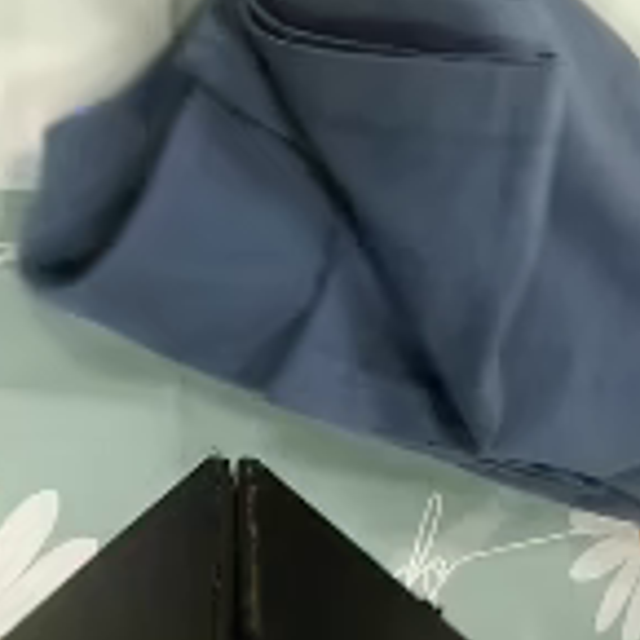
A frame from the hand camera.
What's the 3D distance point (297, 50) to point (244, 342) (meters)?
0.087 m

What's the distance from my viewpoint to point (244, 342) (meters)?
0.322 m

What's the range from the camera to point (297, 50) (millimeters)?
302 mm

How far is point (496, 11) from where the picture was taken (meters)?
0.293 m

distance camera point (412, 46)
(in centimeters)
29.5 cm

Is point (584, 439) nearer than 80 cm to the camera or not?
Yes

